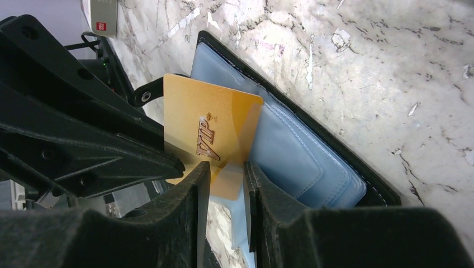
Please tell me the depth of the gold-tan card at pixel (x=211, y=111) as seen from the camera.
Options: 0.135m | 0.045m | 0.026m | 0.078m
Answer: 0.135m
How far across, left or right, is the gold-tan card at pixel (x=211, y=111) from the jaws?
Answer: 0.008m to the left
